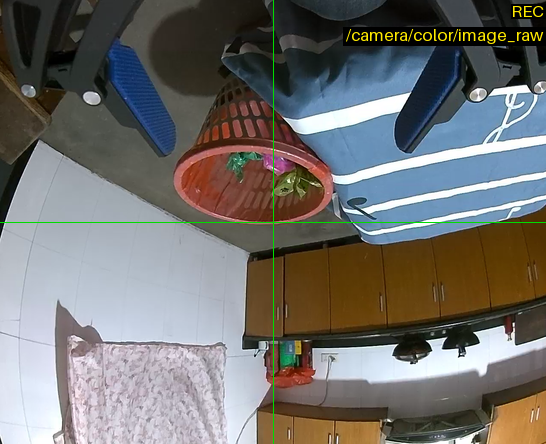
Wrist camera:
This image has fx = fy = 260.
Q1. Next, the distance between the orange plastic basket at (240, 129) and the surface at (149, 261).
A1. 133.7 cm.

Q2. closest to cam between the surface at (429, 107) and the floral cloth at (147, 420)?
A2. The surface at (429, 107).

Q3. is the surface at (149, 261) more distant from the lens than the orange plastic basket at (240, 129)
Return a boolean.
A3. True

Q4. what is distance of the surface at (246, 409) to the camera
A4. 184.2 cm.

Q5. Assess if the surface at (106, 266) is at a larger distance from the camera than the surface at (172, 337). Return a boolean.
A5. False

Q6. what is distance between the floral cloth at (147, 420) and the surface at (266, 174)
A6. 152.1 cm.

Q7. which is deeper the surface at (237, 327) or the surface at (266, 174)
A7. The surface at (237, 327).

